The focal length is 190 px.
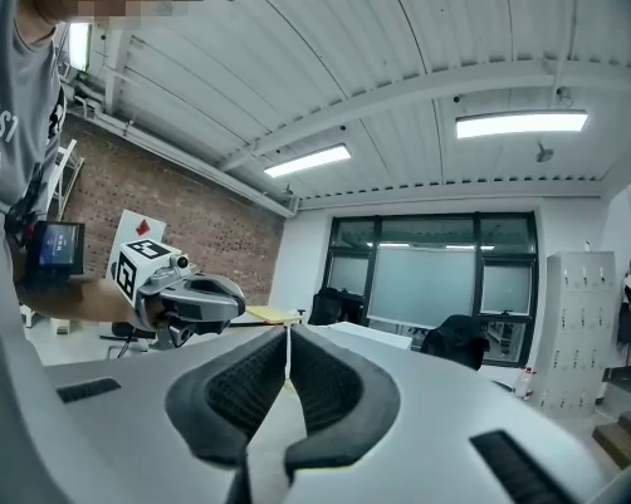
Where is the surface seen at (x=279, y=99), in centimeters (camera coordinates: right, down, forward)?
(-32.5, -152.9, 153.6)

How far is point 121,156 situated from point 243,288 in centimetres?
310.9

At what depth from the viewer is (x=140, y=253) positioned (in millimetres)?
200

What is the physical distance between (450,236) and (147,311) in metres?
3.687

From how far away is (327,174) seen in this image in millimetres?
2938

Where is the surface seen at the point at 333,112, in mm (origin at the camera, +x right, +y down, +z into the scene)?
(205, -1306, 1523)

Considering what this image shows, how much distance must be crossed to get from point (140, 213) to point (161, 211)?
32.0 centimetres

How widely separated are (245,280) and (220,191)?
181.6 cm

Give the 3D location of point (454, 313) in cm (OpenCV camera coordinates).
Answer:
(216.3, 98.0, 263.3)

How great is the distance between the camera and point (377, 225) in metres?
3.535

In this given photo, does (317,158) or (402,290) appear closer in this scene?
(317,158)

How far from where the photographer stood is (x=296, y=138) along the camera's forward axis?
187.7cm

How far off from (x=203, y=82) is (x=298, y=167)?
143.8 centimetres

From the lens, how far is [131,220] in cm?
150.4

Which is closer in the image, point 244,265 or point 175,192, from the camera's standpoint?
point 175,192

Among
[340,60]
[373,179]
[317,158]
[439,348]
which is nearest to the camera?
[340,60]

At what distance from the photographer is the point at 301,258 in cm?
398.7

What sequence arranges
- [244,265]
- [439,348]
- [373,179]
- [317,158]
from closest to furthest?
[439,348]
[317,158]
[373,179]
[244,265]

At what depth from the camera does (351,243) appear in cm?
388.2

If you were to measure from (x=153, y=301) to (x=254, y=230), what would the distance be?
12.188 ft

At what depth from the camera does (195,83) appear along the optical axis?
1.247 metres

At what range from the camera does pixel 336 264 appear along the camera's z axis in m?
3.896

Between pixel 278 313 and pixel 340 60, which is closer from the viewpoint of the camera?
pixel 340 60
